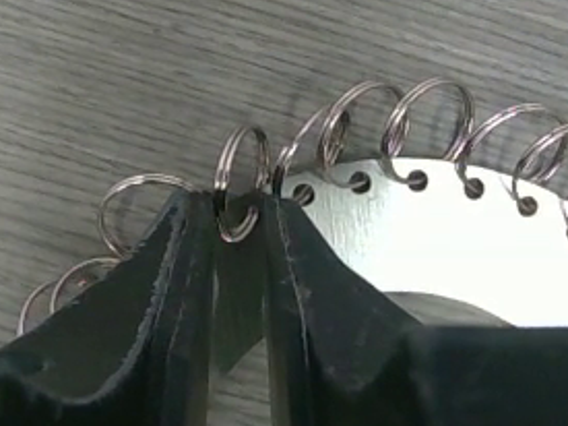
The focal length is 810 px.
(1) So how far away from us is the spot at 337,234 in this picture?
Solution: Approx. 16.4cm
(2) What's the depth of the spot at 44,327 in this frame?
Solution: Approx. 9.0cm
(3) What's the z-distance of the spot at 327,54 from the camera?
Solution: Approx. 16.1cm
(4) What's the distance from my viewpoint to the spot at 257,9?
Solution: Approx. 15.9cm
